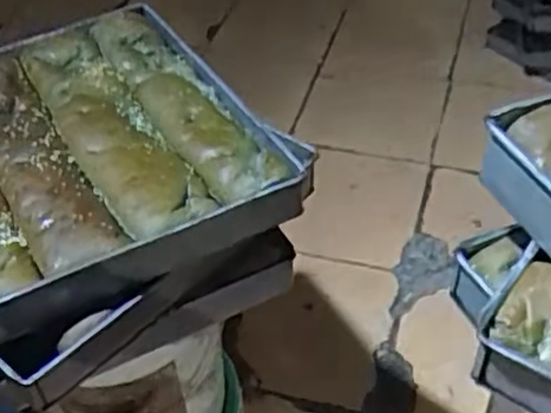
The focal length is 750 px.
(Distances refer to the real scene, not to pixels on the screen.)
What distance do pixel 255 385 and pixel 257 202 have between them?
1035 mm

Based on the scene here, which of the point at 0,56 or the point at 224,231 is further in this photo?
the point at 0,56

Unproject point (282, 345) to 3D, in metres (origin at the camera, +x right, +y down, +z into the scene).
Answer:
(0.016, 0.328, 1.763)

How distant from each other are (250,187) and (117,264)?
15.5cm

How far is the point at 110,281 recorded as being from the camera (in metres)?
0.701

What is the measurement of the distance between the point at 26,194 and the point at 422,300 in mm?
1170

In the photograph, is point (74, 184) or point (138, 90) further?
point (138, 90)

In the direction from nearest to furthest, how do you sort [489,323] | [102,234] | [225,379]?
[489,323] < [102,234] < [225,379]

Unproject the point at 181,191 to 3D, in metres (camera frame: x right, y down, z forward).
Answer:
(-0.095, -0.015, 0.744)

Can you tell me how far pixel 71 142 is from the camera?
834 millimetres

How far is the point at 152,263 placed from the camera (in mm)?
704

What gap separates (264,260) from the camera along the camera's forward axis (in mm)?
840

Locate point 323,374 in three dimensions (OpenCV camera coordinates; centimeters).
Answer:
(11.0, 38.7, 171.7)

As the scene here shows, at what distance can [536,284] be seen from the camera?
527mm

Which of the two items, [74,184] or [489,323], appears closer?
[489,323]

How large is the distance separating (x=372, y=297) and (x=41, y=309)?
4.220 ft

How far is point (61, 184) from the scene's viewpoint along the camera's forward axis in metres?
0.760

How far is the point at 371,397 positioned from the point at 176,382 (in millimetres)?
790

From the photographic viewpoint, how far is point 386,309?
6.175ft

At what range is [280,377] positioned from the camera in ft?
5.612

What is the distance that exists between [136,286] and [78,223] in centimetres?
8.3

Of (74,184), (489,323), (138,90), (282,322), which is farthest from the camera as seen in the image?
(282,322)

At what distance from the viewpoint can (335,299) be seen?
75.81 inches
